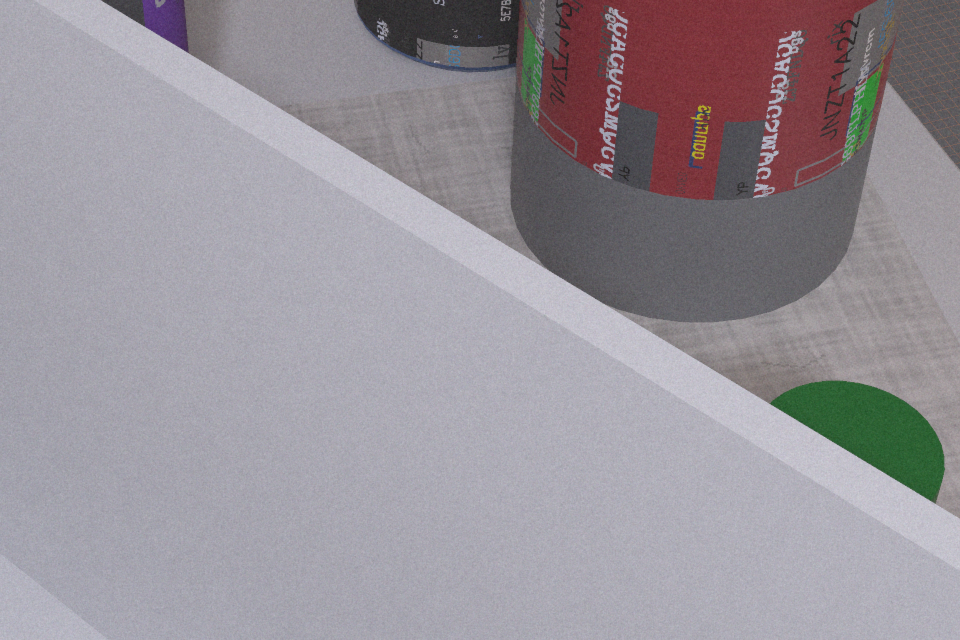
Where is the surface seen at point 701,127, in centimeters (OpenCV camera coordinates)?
(4.9, -4.2, 45.9)

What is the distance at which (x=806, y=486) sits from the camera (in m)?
0.248

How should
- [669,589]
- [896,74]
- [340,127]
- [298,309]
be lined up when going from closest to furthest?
[669,589] < [298,309] < [340,127] < [896,74]

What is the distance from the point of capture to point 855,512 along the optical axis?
0.245 m

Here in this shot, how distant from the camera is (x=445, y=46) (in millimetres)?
560

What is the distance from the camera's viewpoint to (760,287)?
1.633 ft

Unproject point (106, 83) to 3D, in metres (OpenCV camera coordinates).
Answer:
(-0.055, -0.035, 0.306)

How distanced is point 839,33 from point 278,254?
0.190m

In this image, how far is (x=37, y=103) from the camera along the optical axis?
323mm

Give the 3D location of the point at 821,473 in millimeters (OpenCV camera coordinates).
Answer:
(40, 18, 247)

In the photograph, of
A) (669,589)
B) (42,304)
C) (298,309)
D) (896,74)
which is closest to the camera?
(669,589)

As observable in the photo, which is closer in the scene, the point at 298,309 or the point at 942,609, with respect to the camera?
the point at 942,609

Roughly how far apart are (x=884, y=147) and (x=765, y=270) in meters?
0.080

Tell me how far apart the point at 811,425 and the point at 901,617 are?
0.267 ft

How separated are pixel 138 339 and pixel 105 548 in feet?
0.241

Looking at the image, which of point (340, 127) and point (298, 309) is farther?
point (340, 127)

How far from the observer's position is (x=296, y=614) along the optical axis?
362 mm

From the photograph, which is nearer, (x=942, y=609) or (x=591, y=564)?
(x=942, y=609)

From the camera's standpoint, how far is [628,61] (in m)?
0.452

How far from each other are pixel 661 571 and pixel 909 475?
6.1 centimetres

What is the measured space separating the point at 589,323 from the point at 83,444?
0.149 metres

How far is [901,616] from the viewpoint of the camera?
25.0 cm

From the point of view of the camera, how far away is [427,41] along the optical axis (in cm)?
56.0
